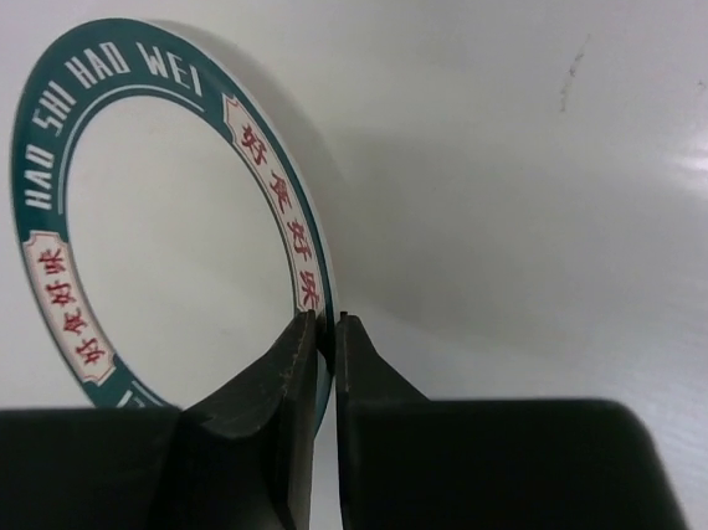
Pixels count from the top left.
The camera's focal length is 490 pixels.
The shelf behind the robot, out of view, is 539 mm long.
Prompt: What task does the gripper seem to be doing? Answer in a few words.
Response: Gripping a plate by its rim

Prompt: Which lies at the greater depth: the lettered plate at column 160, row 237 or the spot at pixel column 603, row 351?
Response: the lettered plate at column 160, row 237

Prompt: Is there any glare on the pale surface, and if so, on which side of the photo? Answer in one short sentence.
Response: Yes, there is a bright patch of glare near the right edge of the photo.

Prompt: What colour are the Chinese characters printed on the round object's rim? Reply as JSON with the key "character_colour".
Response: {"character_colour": "red"}

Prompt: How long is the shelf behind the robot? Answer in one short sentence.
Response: The shelf behind the robot is 539 mm long.

